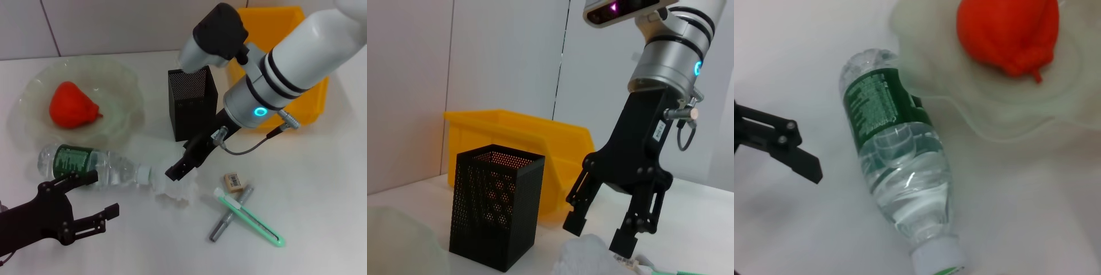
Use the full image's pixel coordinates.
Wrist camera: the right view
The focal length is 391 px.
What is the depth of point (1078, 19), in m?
0.331
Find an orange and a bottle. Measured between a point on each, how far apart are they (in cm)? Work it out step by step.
Orange: pixel (1007, 28), depth ≈ 29.0 cm
Bottle: pixel (901, 171), depth ≈ 24.0 cm
Difference in the image plane ≈ 12.9 cm
Depth difference = 29.0 - 24.0 = 5.0 cm
Total distance = √(difference in the image plane² + depth difference²) = √(12.9² + 5.0²) = 13.8 cm
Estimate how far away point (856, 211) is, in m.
0.295
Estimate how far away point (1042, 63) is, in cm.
30.5
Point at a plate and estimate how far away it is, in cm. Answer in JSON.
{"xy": [998, 114], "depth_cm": 30.6}
